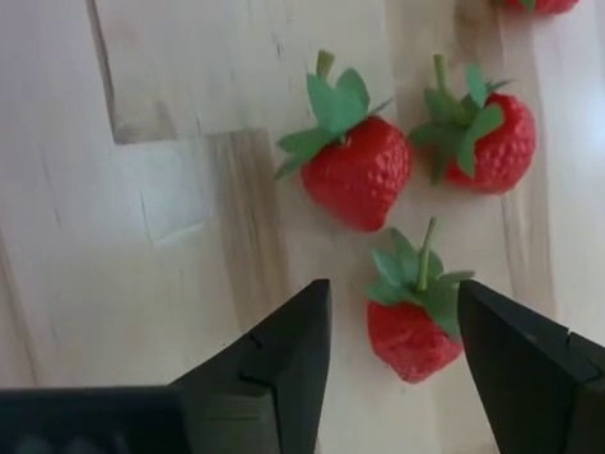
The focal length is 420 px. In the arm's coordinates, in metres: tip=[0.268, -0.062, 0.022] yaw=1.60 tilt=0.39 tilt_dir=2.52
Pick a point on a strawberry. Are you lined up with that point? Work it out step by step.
Strawberry: pixel (405, 323)
Going straight down, the gripper lands at: (382, 282)
Offset right in the image: about 0.006 m
Offset up in the image: about -0.012 m
Image right, in the arm's axes = (cos(yaw), sin(yaw)) = (cos(1.60), sin(1.60)) = (-0.029, 1.000)
Image up, in the arm's axes = (-sin(yaw), cos(yaw)) = (-1.000, -0.029)
Move = offset right * image right + offset up * image up = 0.006 * (-0.029, 1.000) + (-0.012) * (-1.000, -0.029) = (0.012, 0.006) m
Goal = tip + move = (0.268, -0.062) + (0.012, 0.006) = (0.280, -0.056) m
Length of the move = sqrt(0.012^2 + 0.006^2) = 0.013 m
Lined up (within 0.02 m)? 0.013 < 0.02, so yes
